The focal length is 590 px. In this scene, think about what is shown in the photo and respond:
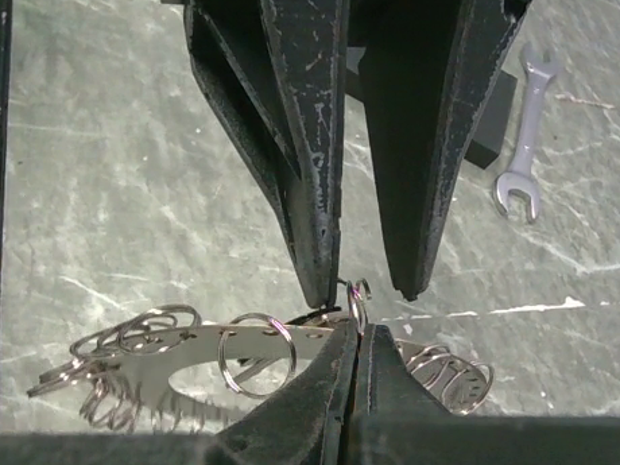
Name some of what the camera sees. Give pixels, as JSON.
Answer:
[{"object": "keyring", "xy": [290, 352]}, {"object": "small ring", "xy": [359, 298]}]

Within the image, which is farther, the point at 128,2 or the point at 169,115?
the point at 128,2

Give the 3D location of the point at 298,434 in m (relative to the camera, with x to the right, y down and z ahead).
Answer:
(-0.001, 0.027, 0.078)

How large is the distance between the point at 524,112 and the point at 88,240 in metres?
0.405

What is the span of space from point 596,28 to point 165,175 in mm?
538

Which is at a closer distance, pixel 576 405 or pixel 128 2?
pixel 576 405

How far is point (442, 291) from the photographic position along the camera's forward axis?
44.3cm

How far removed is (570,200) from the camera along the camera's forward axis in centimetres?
52.9

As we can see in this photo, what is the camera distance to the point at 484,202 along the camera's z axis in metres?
0.493

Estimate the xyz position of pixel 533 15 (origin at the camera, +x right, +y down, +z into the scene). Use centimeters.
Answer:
(24.7, -24.0, 63.2)

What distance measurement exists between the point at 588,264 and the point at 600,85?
236 mm

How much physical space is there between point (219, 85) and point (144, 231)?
24.9 cm

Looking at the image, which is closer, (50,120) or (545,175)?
(50,120)

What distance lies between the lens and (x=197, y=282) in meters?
0.391

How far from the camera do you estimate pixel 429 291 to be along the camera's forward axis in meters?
0.439

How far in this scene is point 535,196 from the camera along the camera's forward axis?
508 millimetres

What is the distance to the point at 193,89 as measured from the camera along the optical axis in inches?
17.89

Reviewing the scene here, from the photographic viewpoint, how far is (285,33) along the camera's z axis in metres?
0.117
